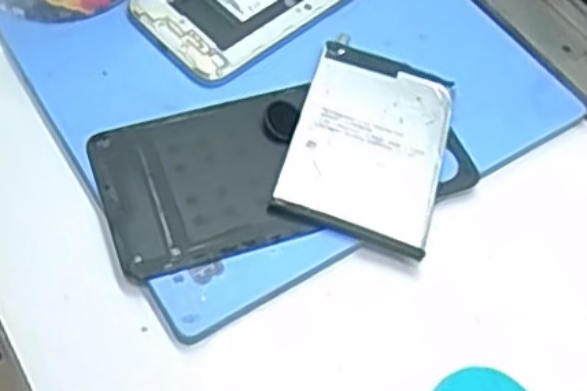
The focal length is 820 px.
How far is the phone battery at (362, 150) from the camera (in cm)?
36.1
